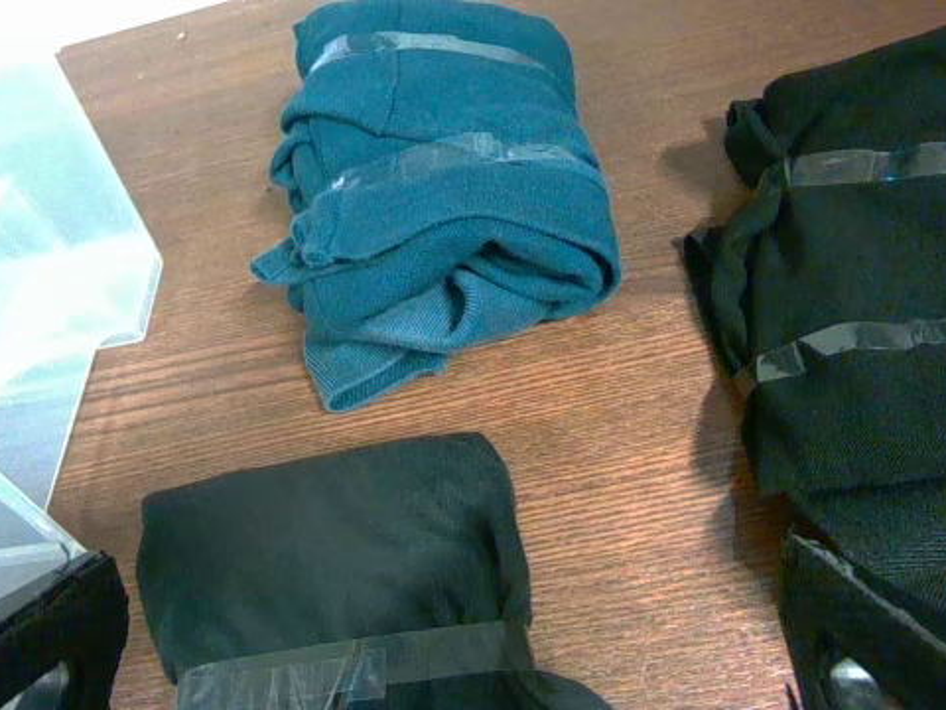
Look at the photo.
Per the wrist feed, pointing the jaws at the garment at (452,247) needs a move up.
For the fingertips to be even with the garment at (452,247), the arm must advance 0.147 m.
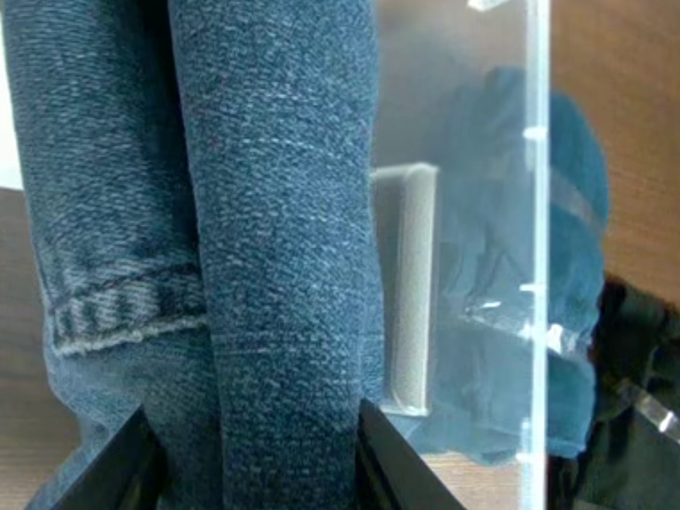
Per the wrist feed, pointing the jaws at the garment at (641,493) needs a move down.
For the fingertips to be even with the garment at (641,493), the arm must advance 0.183 m.
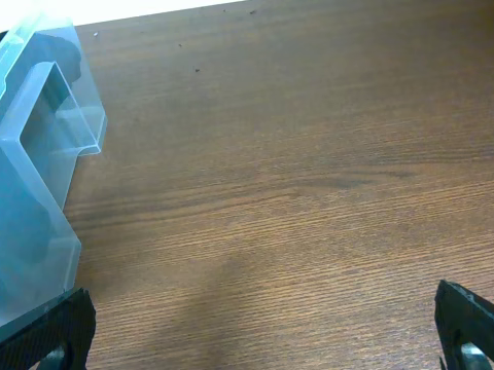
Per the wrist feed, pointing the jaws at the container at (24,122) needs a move up.
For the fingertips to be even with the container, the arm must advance 0.120 m.
